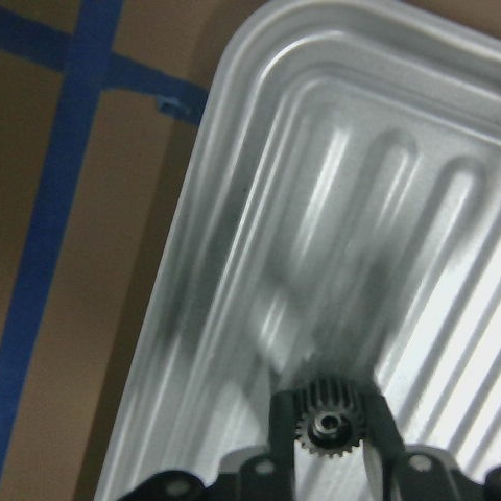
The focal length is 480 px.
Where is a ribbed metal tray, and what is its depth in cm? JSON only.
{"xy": [400, 211], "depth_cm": 13.4}
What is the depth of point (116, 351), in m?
0.147
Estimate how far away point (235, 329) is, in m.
0.144
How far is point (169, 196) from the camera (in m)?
0.134
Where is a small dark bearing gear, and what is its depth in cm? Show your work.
Location: (330, 425)
Opposite edges: (330, 456), (332, 377)
Span in pixels = sqrt((332 - 330)^2 + (456 - 377)^2) = 79 px
Actual span ≈ 2.3 cm
Distance = focal length * actual span / span in pixels = 480 * 2.3 / 79 = 14.0 cm
